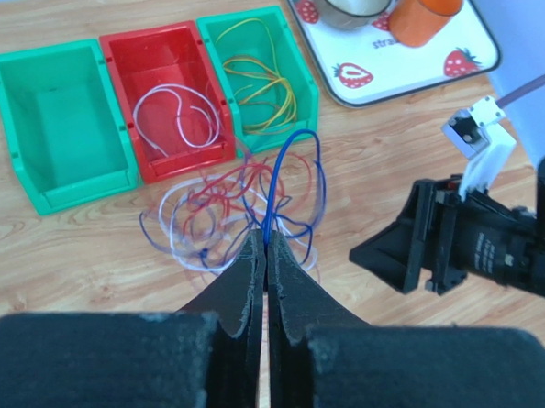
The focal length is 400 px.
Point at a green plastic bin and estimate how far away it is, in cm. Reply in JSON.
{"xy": [63, 124], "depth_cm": 51.1}
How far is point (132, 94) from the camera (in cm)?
53.8
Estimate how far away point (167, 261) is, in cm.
49.1
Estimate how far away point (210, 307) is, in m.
0.08
